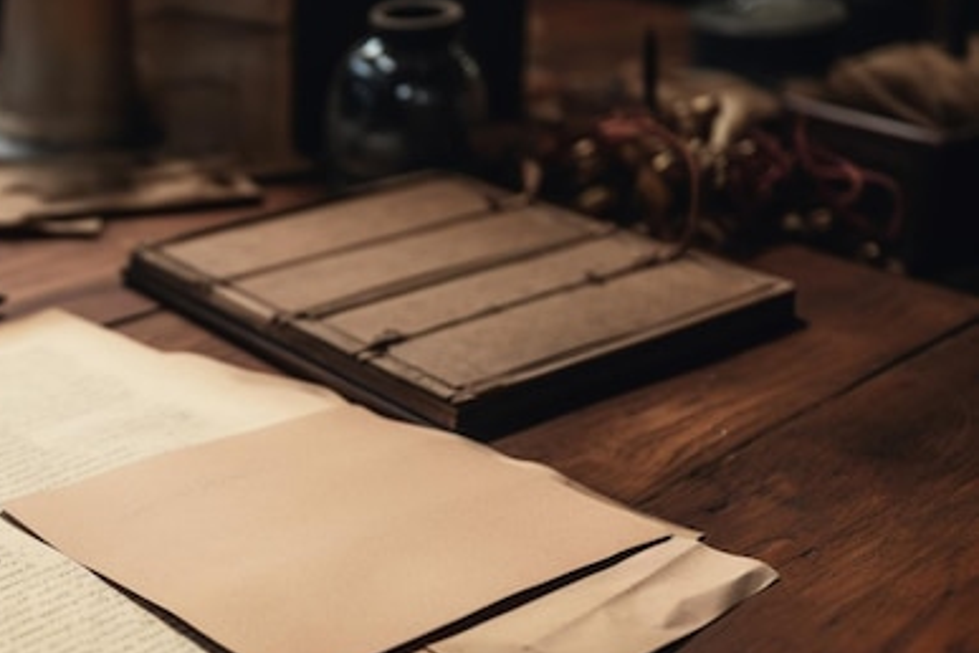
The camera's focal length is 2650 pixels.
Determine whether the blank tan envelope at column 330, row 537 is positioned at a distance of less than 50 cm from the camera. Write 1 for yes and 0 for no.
0

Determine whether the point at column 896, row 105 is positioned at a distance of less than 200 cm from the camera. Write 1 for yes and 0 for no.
1

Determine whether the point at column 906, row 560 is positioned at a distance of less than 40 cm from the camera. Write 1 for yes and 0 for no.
0

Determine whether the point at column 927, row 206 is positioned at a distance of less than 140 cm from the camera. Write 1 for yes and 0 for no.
1

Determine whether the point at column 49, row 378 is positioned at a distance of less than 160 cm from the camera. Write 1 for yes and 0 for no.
1

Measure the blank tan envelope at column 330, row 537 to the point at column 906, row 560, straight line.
17.4 cm

